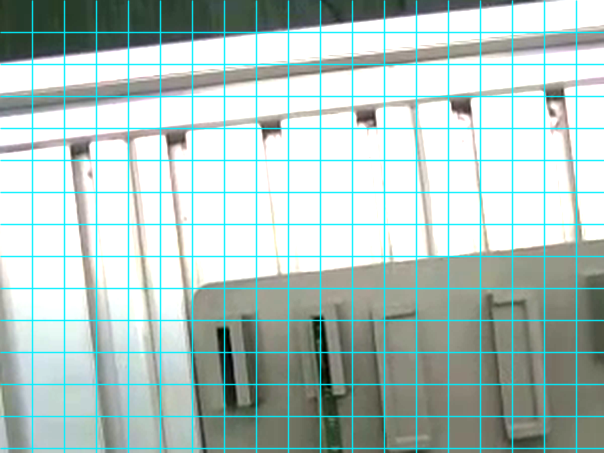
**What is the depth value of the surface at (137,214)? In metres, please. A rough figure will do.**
0.34

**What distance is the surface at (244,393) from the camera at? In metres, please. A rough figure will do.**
0.30

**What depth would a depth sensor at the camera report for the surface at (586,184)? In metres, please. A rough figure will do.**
0.33

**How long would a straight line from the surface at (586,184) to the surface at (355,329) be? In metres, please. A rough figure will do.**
0.11

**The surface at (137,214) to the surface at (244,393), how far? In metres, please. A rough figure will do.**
0.09

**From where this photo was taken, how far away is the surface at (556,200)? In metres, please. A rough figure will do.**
0.33

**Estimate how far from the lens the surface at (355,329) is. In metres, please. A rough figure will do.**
0.32

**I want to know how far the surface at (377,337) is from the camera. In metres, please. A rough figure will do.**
0.31

